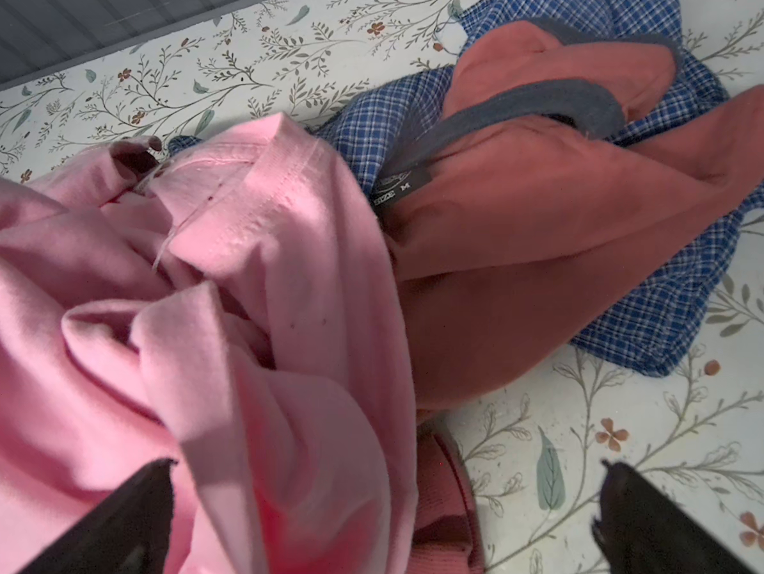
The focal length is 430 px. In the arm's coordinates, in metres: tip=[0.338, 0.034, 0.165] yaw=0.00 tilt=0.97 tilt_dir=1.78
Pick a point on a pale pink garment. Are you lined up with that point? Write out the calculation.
Pale pink garment: pixel (27, 296)
Going straight down, the gripper lands at: (470, 479)
Offset right in the picture: about -0.103 m
Offset up in the picture: about 0.047 m
Picture right, in the arm's axes = (cos(yaw), sin(yaw)) = (cos(0.00), sin(0.00)) = (1.000, 0.000)
Picture up, in the arm's axes = (-sin(yaw), cos(yaw)) = (0.000, 1.000)
Move = offset right * picture right + offset up * picture up = -0.103 * (1.000, 0.000) + 0.047 * (0.000, 1.000) = (-0.103, 0.047) m
New position = tip + move = (0.338, 0.034) + (-0.103, 0.047) = (0.235, 0.081) m
Distance to move = sqrt((-0.103)^2 + 0.047^2) = 0.113 m
Lined up (within 0.02 m)? 0.113 >= 0.02, so no
